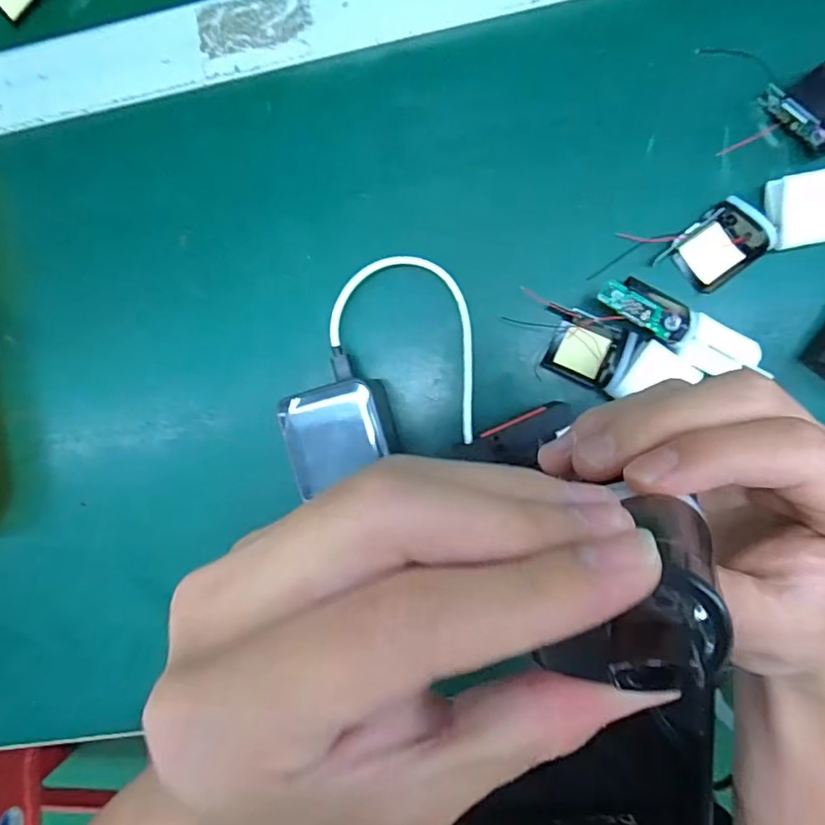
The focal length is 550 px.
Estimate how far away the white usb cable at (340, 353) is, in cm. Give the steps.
Edge pixels: (367, 265), (470, 443)
True size ≈ 11.9 cm
Apparent size = √((470 − 367)² + (443 − 265)²) = 206 px
Distance = focal length × true size / apparent size = 550 × 11.9 / 206 = 31.8 cm
